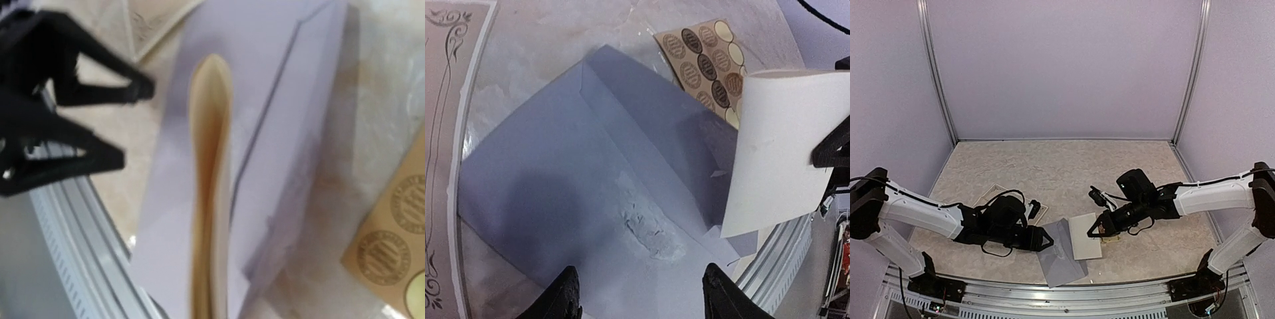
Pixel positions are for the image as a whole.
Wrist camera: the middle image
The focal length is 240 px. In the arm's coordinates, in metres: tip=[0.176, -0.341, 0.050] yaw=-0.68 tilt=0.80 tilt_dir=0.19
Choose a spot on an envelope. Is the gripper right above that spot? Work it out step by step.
Envelope: at (558, 159)
Where the gripper would land: (600, 254)
Error right in the image ≈ -0.025 m
Error up in the image ≈ 0.055 m
Image right, in the arm's axes = (cos(yaw), sin(yaw)) = (cos(-0.68), sin(-0.68)) = (0.778, -0.629)
Image up, in the arm's axes = (-sin(yaw), cos(yaw)) = (0.629, 0.778)
Move = error right × image right + error up × image up = -0.025 × (0.778, -0.629) + 0.055 × (0.629, 0.778) = (0.015, 0.059) m
New position = tip + move = (0.176, -0.341) + (0.015, 0.059) = (0.191, -0.282) m
Distance to move = √(0.015² + 0.059²) = 0.061 m
Lined up (within 0.02 m)? 0.061 ≥ 0.02, so no
